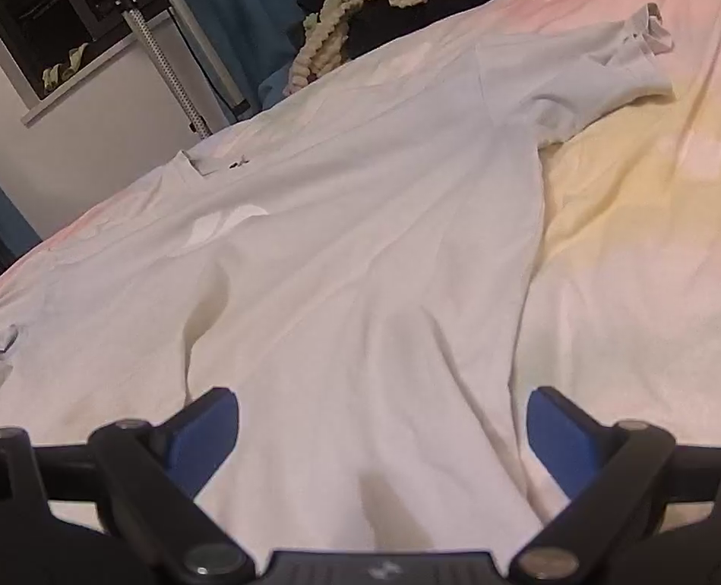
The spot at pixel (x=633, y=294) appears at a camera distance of 23.4 cm.
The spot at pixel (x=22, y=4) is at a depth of 155.3 cm.
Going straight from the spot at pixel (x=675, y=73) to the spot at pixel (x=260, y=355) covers 34.5 cm.
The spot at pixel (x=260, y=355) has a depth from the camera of 32.0 cm.
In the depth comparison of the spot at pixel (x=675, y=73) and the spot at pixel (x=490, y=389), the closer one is the spot at pixel (x=490, y=389).
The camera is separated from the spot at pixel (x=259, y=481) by 24.9 cm.
